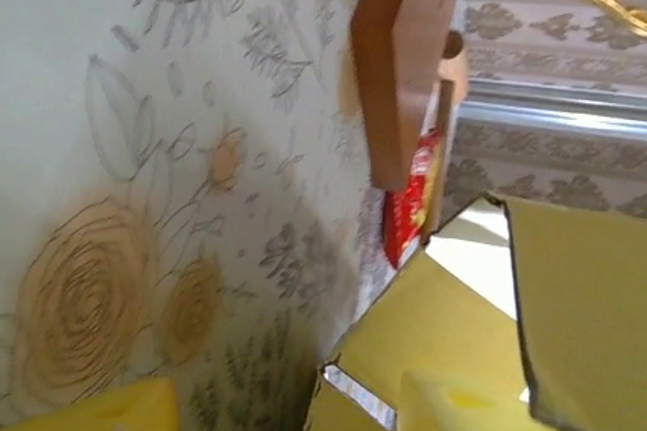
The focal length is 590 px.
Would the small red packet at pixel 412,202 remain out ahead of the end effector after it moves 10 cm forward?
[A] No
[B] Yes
B
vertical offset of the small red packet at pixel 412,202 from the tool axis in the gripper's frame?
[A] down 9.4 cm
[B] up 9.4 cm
A
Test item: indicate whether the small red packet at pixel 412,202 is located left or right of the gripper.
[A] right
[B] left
A
